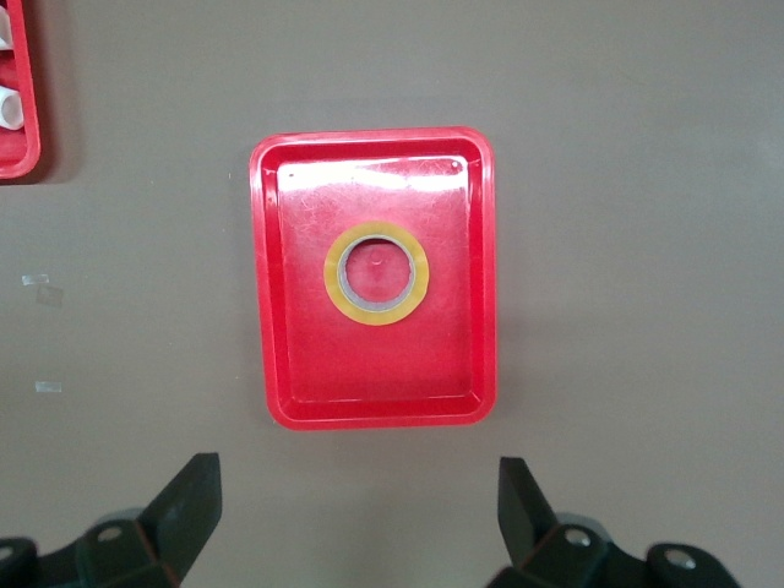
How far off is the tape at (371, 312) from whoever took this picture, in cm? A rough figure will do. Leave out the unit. 51
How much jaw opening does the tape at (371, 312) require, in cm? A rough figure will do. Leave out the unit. 11
